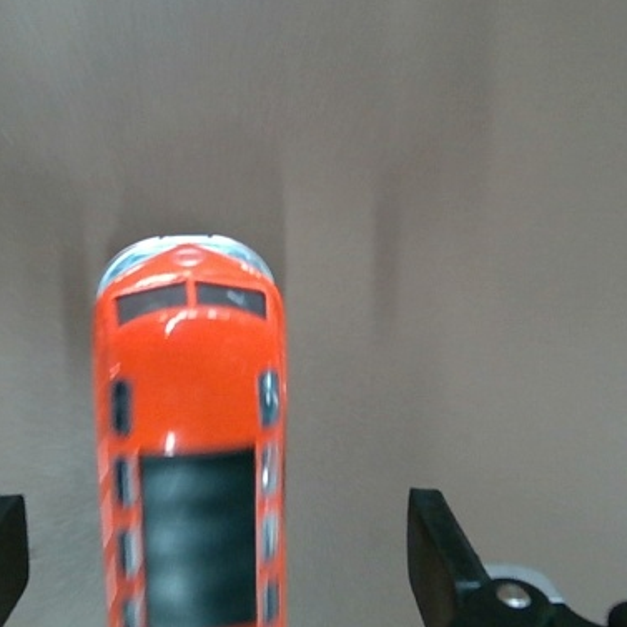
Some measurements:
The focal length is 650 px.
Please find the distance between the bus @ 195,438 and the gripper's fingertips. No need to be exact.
3 centimetres.
